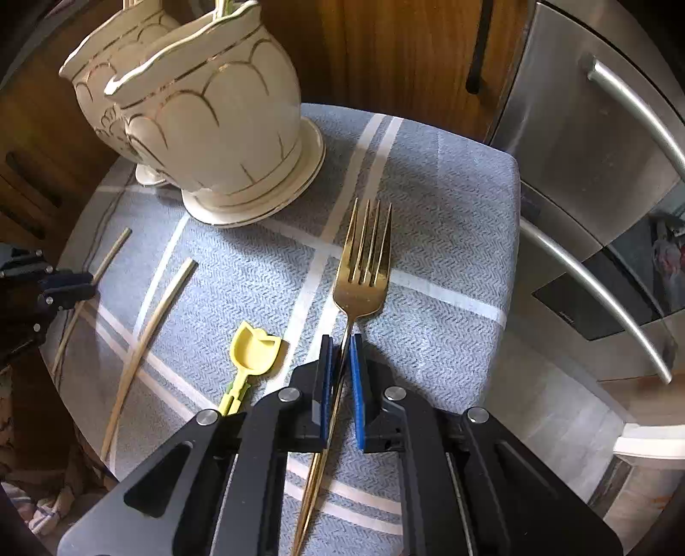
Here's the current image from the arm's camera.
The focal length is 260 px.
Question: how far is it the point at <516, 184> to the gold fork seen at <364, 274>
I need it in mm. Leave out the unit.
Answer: 134

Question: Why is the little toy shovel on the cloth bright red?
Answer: The little shovel isn't red; it's yellow.

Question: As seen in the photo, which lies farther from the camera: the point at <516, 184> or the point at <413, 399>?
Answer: point at <516, 184>

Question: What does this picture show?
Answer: A gripper is closing around a fork on a cloth-covered table, with wooden sticks, a small toy shovel and cream pots nearby.

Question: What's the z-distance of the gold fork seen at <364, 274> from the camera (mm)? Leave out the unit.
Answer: 135

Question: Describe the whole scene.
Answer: A table with a rounded edge is covered by a grey-blue cloth with white stripes, and it holds a fork, a pair of wooden sticks, a small toy shovel and cream-coloured pots with gold trim. A black gripper reaches in from the bottom with its jaws on either side of the fork's handle. Wooden cabinets and a stainless steel appliance with long handles stand behind and beside the table.

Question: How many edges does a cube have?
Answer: A cube has twelve edges.

